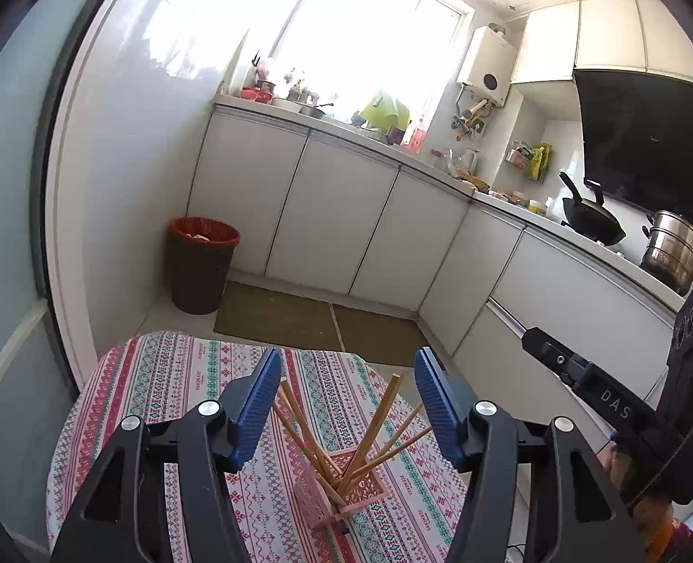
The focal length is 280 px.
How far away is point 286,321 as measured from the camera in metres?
1.111

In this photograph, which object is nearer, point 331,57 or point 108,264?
point 108,264

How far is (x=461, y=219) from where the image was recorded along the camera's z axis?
4.088 ft

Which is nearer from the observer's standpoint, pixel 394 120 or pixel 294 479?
pixel 294 479

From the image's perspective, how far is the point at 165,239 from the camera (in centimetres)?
82.6

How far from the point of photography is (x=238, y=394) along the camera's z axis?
0.086 metres

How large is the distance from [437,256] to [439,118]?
936mm

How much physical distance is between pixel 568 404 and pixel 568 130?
61.12 inches

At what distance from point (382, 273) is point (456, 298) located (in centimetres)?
36.3

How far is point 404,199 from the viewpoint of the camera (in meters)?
1.155

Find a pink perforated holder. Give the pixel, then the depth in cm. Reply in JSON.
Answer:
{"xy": [349, 488], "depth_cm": 25.9}

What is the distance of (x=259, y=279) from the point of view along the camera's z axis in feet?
3.970

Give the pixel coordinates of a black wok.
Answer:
(591,216)

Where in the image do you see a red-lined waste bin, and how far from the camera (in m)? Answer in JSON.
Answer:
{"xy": [201, 264], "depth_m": 0.835}

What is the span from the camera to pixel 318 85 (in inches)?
53.78

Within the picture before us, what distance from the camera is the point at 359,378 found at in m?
0.561

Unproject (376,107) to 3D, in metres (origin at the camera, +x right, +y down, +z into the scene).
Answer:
(0.147, -0.867, 1.205)

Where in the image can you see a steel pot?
(674, 253)

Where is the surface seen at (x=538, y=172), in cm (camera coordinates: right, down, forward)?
(112.1, -64.5, 128.3)

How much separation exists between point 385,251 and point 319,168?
18.50 inches

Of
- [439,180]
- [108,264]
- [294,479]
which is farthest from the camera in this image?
[439,180]

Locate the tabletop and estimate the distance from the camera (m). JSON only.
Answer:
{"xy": [176, 378], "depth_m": 0.385}
